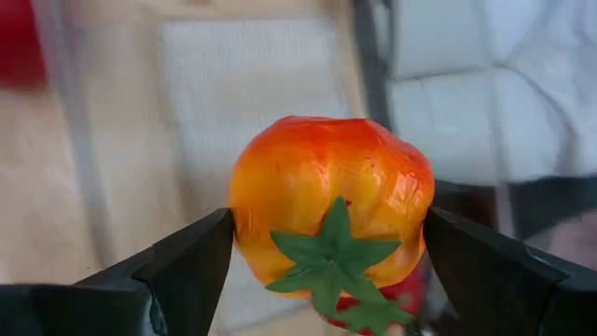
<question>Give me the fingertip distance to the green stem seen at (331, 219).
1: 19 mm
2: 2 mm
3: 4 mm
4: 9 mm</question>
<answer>1: 19 mm</answer>
